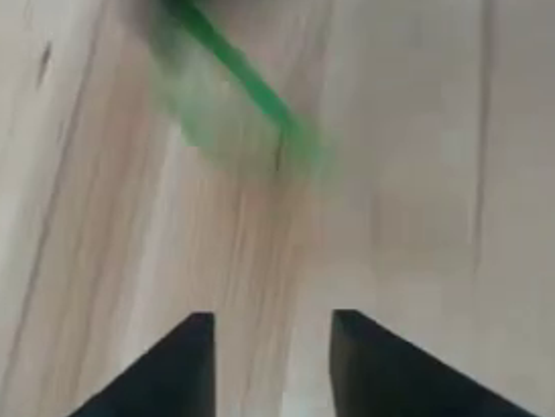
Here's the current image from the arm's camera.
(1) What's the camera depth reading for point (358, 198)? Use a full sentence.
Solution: The camera is separated from point (358, 198) by 18.0 cm.
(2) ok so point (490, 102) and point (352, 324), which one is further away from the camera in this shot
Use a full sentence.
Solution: Of the pair point (490, 102) and point (352, 324), the one farther out is point (490, 102).
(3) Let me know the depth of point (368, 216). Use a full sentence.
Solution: The distance from the camera to point (368, 216) comes out to 17.8 cm.
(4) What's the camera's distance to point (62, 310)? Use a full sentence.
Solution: Relative to the camera, point (62, 310) sits at a depth of 17.9 cm.
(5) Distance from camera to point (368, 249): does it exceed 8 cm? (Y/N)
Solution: Y
